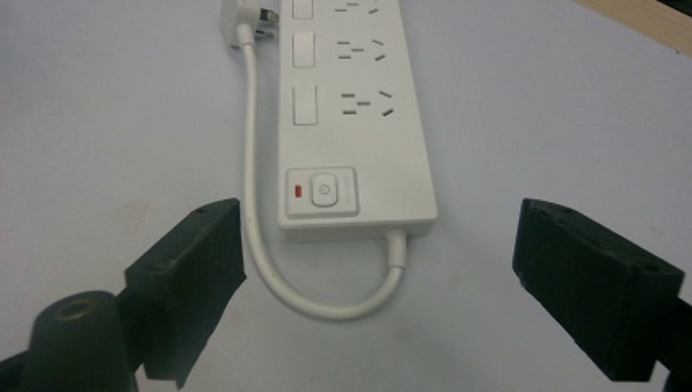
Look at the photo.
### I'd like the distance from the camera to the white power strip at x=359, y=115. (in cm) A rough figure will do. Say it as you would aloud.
twenty-one centimetres

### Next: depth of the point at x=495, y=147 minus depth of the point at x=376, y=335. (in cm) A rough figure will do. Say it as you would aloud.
five centimetres

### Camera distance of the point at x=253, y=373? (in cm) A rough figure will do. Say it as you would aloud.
eighteen centimetres

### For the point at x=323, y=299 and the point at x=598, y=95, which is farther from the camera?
the point at x=598, y=95

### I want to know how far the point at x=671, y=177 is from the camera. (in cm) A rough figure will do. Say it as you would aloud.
twenty-four centimetres

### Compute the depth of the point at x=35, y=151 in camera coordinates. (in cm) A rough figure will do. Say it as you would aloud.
twenty-two centimetres

